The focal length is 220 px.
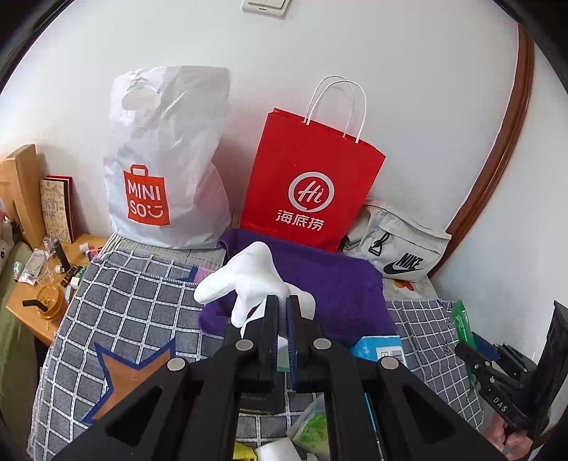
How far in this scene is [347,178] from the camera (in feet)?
1.221

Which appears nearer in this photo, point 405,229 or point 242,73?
point 242,73

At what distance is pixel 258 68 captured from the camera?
1.054 feet

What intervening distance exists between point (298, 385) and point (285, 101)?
46.1 centimetres

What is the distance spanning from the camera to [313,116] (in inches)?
15.68

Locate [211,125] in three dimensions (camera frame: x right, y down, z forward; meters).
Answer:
(-0.092, -0.161, 0.248)

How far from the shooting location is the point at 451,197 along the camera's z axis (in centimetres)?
55.2

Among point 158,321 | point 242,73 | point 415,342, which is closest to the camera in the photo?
point 158,321

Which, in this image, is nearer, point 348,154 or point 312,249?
point 348,154

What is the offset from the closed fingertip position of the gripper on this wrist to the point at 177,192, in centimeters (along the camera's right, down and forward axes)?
(-14.6, -11.1, 14.8)

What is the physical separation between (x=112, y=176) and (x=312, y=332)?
1.253 feet

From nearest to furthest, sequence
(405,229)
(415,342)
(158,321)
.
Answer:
(158,321), (415,342), (405,229)

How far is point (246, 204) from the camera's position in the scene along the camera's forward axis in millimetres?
411

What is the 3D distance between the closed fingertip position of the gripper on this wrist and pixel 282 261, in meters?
0.318

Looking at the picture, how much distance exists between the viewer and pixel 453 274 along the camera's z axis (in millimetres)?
614

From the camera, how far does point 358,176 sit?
371mm

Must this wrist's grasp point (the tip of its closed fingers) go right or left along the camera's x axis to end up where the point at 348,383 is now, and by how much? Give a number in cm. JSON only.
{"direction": "right", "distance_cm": 2.0}

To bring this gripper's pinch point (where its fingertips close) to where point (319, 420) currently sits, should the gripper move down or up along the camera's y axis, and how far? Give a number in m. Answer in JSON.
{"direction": "down", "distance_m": 0.195}

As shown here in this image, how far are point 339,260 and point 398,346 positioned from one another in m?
0.234

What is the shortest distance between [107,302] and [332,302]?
0.407m

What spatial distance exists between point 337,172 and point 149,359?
1.388 ft

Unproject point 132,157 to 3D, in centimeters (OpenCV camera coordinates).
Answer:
(-20.7, -12.5, 23.6)

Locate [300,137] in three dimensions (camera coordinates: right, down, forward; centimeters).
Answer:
(3.2, -17.7, 32.3)

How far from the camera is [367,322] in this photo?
0.391m

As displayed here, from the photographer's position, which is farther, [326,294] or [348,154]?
[326,294]

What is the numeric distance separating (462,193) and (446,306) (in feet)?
1.265

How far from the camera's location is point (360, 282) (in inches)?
18.51
